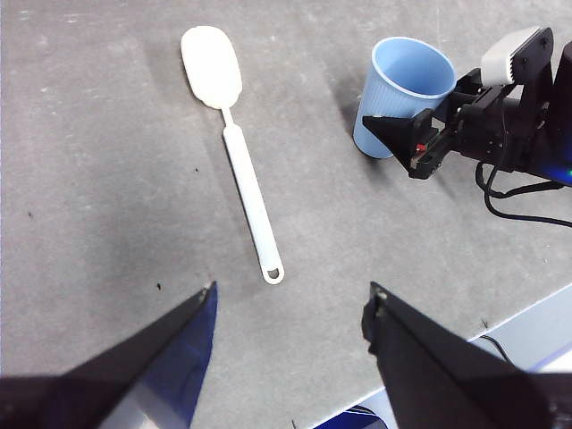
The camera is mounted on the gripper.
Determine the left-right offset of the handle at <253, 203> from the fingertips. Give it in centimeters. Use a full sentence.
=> The side-to-side move that centers the gripper on the handle at <253, 203> is 3.8 cm to the left.
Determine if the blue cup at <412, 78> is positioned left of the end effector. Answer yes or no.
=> No.
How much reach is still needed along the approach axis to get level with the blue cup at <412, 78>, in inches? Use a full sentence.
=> Depth-wise, along the approach, the blue cup at <412, 78> lies in front of the fingers by 12.9 in.
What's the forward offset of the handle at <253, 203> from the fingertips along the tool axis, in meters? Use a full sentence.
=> Moving straight along its axis, the tool tip reaches the level of the handle at <253, 203> after 0.258 m.
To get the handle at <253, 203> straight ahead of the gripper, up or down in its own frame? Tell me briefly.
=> The gripper should go down.
